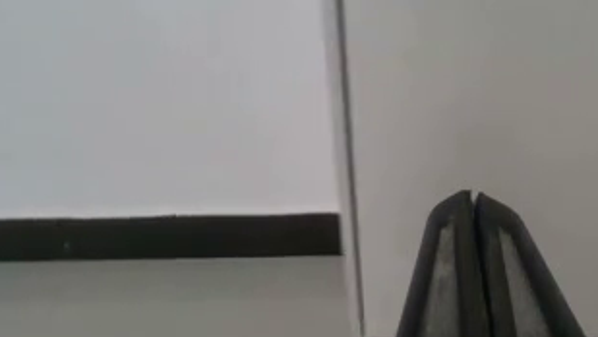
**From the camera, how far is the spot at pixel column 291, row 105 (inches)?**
30.8 inches

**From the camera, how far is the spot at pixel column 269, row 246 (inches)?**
35.3 inches

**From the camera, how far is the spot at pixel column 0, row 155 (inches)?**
34.3 inches

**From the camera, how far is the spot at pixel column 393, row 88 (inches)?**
16.7 inches

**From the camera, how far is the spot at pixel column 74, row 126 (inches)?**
32.9 inches

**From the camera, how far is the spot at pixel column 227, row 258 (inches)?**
36.0 inches

